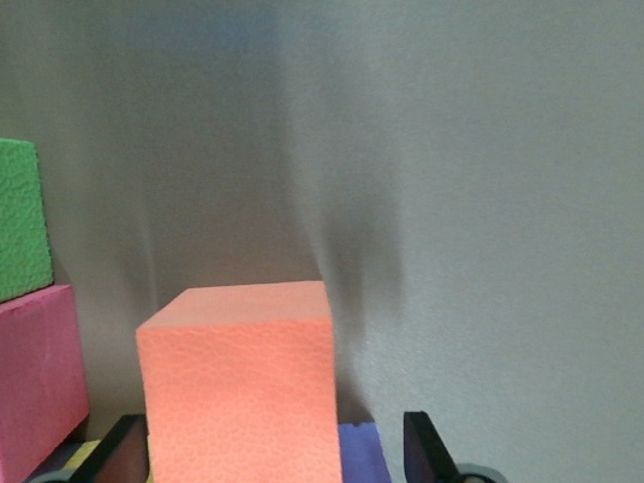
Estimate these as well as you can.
Estimate how far the surface at (76, 30) lies from the surface at (66, 382) in the physical scene. In inches, please. Reply in plain English.
Answer:
The straight-line distance between the surface at (66, 382) and the surface at (76, 30) is 5.7 inches.
Looking at this photo, what's the depth of the surface at (302, 388), in inches? Reply in plain English.
Answer:
The range from the camera to the surface at (302, 388) is 5.2 inches.
Depth to the surface at (455, 149), please. In inches, please. Reply in plain English.
Answer:
The surface at (455, 149) lies at roughly 7.8 inches from the camera.
Which has the larger depth value, the surface at (332, 475) or the surface at (76, 30)? Reply in plain English.
Answer:
For the surface at (332, 475) versus the surface at (76, 30), the deeper object is the surface at (76, 30).
how far apart the surface at (332, 475) and the surface at (302, 388)
In inches, please. Reply in plain English.
Answer:
The distance separating the surface at (332, 475) and the surface at (302, 388) is roughly 1.1 inches.
The surface at (353, 395) and the surface at (455, 149): distance, in inches? Reply in plain English.
Answer:
The actual distance between the surface at (353, 395) and the surface at (455, 149) is close to 4.6 inches.
What's the depth of the surface at (355, 125) in this frame, in inches? Reply in plain English.
Answer:
The estimated depth of the surface at (355, 125) from the camera is 7.7 inches.
Checking: how far is the surface at (353, 395) from my camera right now, in inches? Reply in plain English.
Answer:
The camera is separated from the surface at (353, 395) by 8.2 inches.
